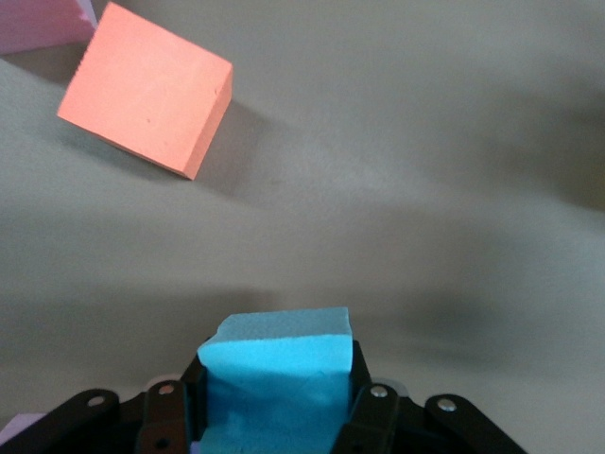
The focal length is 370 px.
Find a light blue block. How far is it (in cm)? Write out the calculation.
Pixel: (278, 366)
Opposite edges: (208, 383), (347, 380)
Size in pixels = sqrt((347 - 208)**2 + (383 - 380)**2) = 139 px
Real size ~ 4.8 cm
Depth = focal length * real size / size in pixels = 370 * 4.8 / 139 = 12.8 cm
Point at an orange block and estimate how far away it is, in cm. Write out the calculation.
Pixel: (147, 90)
Opposite edges: (123, 148), (177, 36)
Size in pixels = sqrt((177 - 123)**2 + (148 - 36)**2) = 124 px
Real size ~ 6.0 cm
Depth = focal length * real size / size in pixels = 370 * 6.0 / 124 = 17.9 cm
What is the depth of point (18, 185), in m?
0.216
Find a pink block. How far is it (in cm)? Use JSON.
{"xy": [32, 24], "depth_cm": 19.0}
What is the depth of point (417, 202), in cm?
27.2
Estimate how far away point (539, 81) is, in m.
0.288
